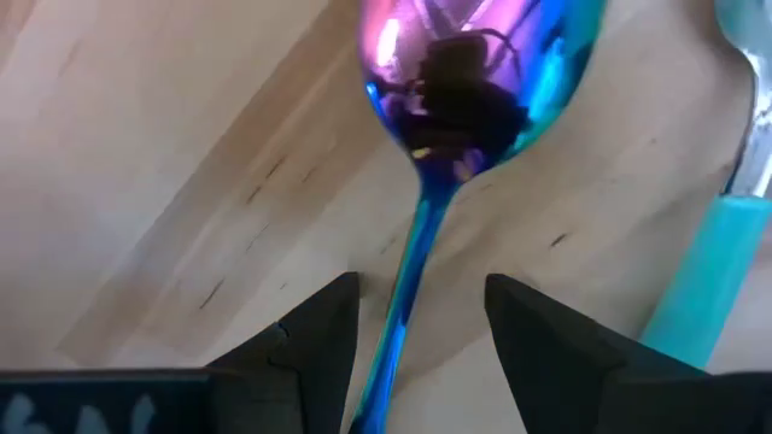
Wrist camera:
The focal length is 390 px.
Q: How far is the teal handle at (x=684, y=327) laterally from where the fingertips are?
A: 6.5 cm right
Q: In the picture from the camera on the wrist, what's the up/down difference between the teal handle and the gripper's direction line?
A: 0.4 cm down
